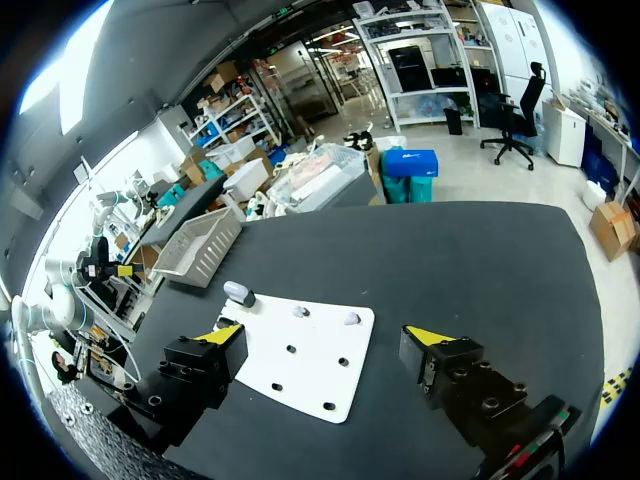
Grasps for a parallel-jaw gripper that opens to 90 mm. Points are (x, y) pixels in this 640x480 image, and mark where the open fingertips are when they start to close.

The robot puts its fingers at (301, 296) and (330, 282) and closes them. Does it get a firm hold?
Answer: No

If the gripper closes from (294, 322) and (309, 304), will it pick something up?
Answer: Yes

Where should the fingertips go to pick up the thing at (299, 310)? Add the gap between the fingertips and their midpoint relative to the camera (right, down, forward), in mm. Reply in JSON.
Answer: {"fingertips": [[287, 319], [317, 306]], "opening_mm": 52, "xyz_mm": [-33, 93, 306]}

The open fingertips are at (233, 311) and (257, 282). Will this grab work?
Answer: Yes

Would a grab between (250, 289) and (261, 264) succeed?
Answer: No

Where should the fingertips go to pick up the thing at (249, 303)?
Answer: [[235, 307], [245, 285]]

